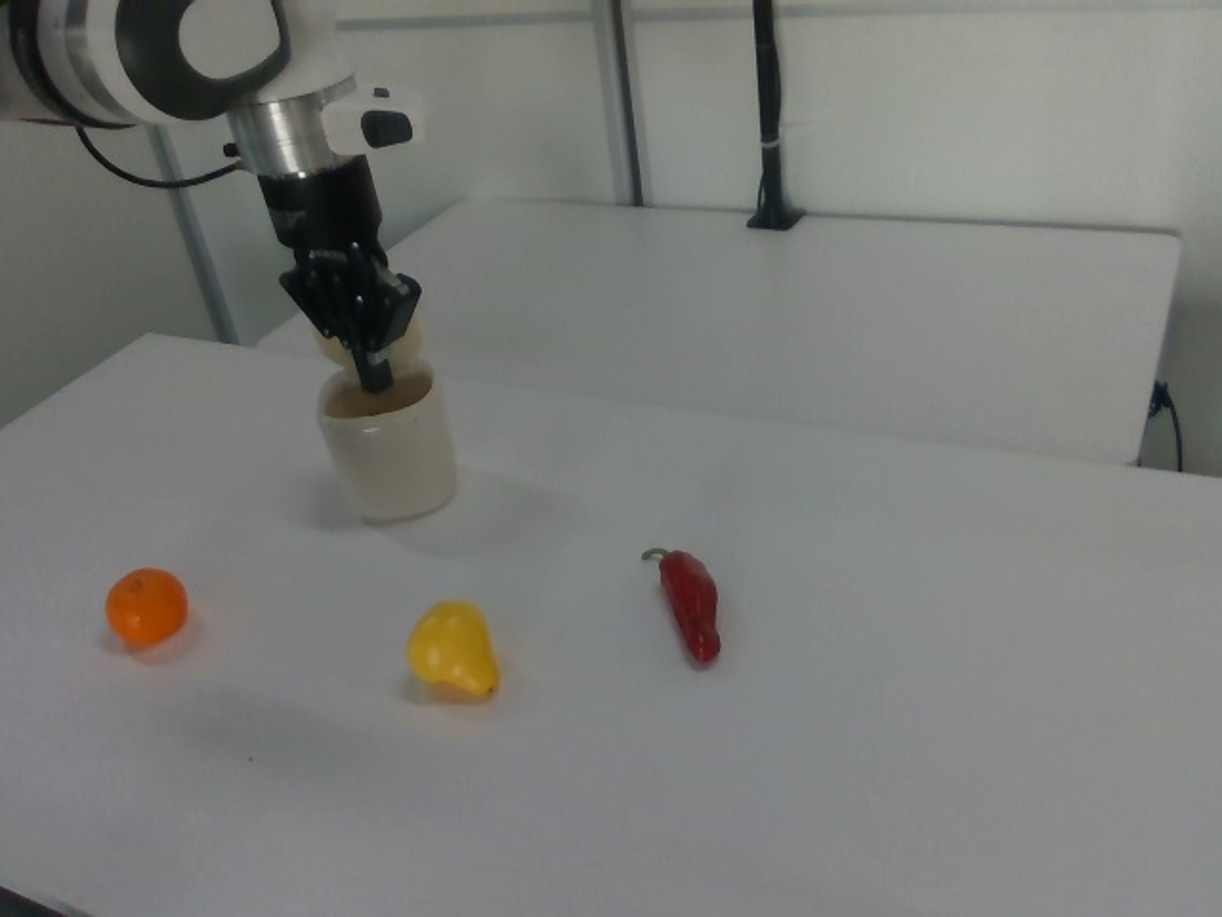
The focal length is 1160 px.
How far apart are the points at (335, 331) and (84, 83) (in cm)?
25.6
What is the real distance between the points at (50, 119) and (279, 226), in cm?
15.2
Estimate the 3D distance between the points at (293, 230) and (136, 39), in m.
0.177
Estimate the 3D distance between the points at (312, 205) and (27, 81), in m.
0.180
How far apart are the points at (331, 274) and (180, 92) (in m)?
0.185
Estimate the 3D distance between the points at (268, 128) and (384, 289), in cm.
13.2
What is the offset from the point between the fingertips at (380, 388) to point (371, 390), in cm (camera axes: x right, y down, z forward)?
-0.5, 0.2, -1.1
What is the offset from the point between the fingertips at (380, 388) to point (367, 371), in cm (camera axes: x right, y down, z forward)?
-0.6, -1.2, -2.1
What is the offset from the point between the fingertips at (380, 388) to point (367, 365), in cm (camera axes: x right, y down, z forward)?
-0.5, -1.6, -2.4
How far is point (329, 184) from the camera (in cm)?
77.4
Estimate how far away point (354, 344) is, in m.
0.865
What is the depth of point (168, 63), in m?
0.645
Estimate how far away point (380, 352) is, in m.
0.865
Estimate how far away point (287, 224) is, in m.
0.789
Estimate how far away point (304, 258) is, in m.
0.843
